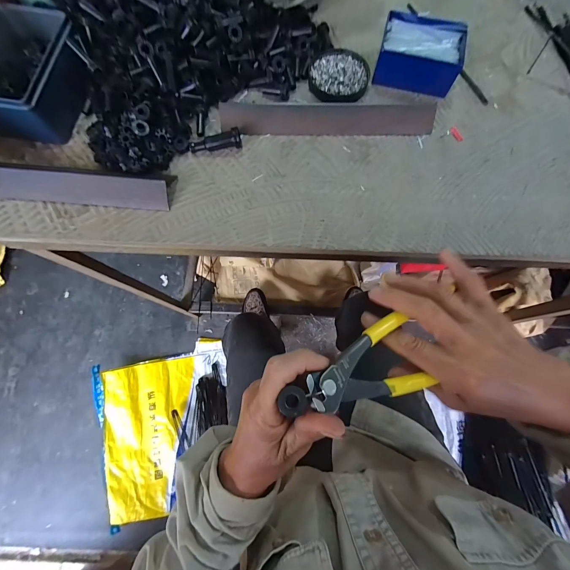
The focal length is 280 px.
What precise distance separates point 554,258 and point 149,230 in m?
0.494

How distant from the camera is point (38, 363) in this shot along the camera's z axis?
3.768 feet

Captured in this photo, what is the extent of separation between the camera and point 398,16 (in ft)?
1.280

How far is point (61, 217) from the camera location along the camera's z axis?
0.356 metres

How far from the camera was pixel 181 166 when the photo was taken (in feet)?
1.225

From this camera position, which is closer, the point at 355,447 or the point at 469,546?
the point at 469,546

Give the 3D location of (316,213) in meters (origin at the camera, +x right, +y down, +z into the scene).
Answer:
(0.041, -0.089, 0.351)

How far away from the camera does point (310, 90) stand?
408 mm

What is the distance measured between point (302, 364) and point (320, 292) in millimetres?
844

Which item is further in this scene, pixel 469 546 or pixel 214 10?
pixel 214 10

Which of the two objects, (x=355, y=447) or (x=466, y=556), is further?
(x=355, y=447)

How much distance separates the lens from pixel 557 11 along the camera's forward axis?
0.453 metres

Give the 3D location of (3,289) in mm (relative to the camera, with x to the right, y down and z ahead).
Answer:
(-1161, 22, 1210)

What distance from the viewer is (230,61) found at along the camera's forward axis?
0.383 metres

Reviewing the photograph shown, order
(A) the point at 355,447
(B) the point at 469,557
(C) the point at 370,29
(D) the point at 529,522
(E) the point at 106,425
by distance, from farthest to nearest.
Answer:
(E) the point at 106,425, (C) the point at 370,29, (A) the point at 355,447, (D) the point at 529,522, (B) the point at 469,557

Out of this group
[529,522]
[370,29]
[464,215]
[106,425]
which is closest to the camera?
[529,522]

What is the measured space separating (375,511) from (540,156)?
48.0 centimetres

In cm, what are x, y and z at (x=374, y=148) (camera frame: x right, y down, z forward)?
(12.2, -18.4, 37.7)

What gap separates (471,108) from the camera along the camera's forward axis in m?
0.393

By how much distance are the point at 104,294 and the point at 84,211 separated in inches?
38.48

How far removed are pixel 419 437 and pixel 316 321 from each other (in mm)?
697

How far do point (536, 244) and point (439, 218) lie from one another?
0.392 feet

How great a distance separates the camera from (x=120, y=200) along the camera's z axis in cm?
35.7
